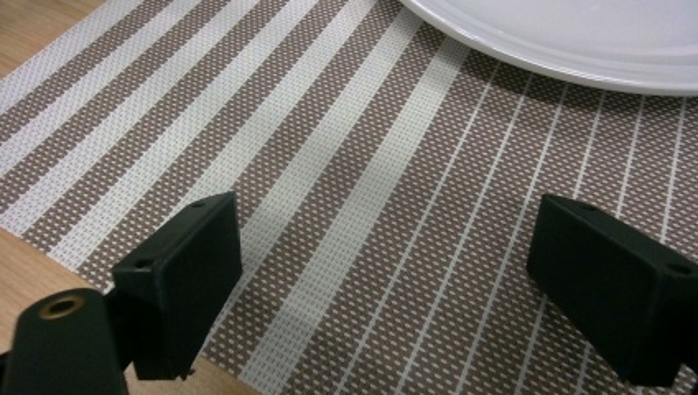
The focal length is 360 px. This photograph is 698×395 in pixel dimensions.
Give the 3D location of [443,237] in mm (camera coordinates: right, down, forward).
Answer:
(28, 12, 105)

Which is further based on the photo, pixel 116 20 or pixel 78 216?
pixel 116 20

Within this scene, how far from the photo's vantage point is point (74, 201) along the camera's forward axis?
11.2cm

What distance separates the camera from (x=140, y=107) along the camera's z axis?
129 mm

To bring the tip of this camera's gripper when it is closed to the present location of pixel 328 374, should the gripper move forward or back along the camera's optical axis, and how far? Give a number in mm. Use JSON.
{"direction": "back", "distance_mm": 23}

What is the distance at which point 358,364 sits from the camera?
90 millimetres

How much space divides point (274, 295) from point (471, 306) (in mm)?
54

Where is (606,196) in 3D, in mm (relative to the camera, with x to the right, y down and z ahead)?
(80, 0, 110)

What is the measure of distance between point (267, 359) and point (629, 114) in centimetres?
14.2

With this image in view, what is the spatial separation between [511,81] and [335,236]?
0.289 feet

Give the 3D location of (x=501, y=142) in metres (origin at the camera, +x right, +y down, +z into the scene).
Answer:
(0.051, -0.018, 0.120)

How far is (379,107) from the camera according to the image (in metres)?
0.127

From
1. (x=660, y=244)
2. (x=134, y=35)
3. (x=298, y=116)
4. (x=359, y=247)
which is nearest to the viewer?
(x=660, y=244)

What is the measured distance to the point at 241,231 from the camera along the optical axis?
107mm

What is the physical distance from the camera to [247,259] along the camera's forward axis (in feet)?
0.337

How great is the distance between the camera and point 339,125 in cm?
12.3

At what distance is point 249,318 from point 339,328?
24 mm

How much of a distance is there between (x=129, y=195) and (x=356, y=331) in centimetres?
8.2

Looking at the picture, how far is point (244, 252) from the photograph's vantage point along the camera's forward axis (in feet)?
0.340

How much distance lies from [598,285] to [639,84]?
7.5 cm

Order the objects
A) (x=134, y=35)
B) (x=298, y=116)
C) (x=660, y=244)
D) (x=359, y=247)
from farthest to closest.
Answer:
(x=134, y=35), (x=298, y=116), (x=359, y=247), (x=660, y=244)

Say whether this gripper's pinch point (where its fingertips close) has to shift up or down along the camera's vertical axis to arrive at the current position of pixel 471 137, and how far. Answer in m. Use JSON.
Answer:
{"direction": "up", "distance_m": 0.027}

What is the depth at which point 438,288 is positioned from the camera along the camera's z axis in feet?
0.322

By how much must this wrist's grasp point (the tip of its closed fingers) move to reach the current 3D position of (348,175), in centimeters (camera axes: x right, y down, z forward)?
(-0.9, -1.4, 0.2)

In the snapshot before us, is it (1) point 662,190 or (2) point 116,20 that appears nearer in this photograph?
(1) point 662,190

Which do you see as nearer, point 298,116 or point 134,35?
point 298,116

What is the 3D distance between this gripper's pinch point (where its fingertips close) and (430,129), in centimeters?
3.7
